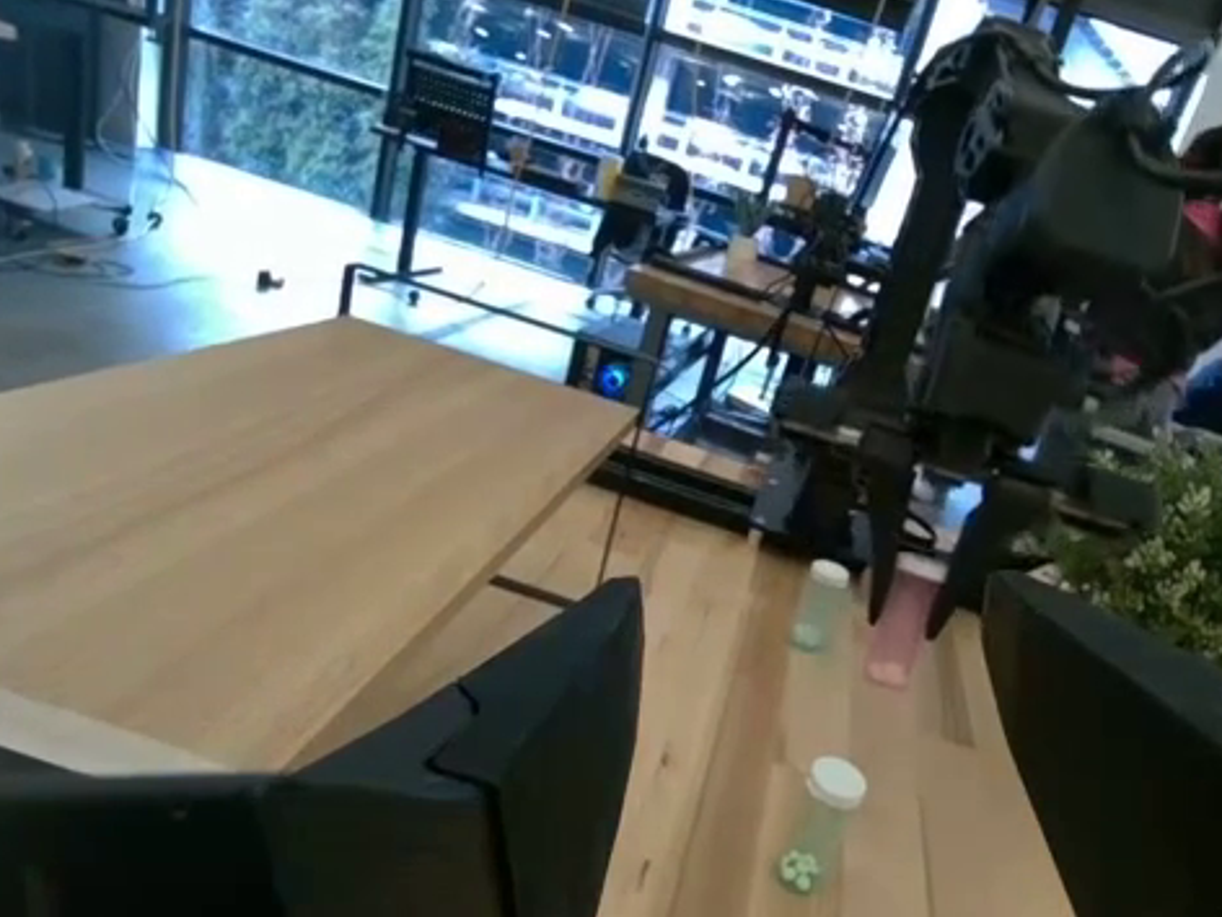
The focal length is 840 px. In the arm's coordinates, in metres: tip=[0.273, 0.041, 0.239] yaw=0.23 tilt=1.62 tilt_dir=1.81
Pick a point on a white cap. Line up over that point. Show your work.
White cap: pixel (834, 778)
Spot straight below the gripper: below the image
Error right in the image ≈ 0.092 m
Error up in the image ≈ 0.229 m
Image right, in the arm's axes = (cos(yaw), sin(yaw)) = (cos(0.23), sin(0.23)) = (0.974, 0.228)
Image up, in the arm's axes = (-sin(yaw), cos(yaw)) = (-0.228, 0.974)
Move = error right · image right + error up · image up = 0.092 · (0.974, 0.228) + 0.229 · (-0.228, 0.974) = (0.037, 0.244) m
Target = tip + move = (0.273, 0.041) + (0.037, 0.244) = (0.310, 0.285) m
Length of the move = √(0.037² + 0.244²) = 0.247 m
Lined up before the move (within 0.02 m)? 0.247 ≥ 0.02, so no
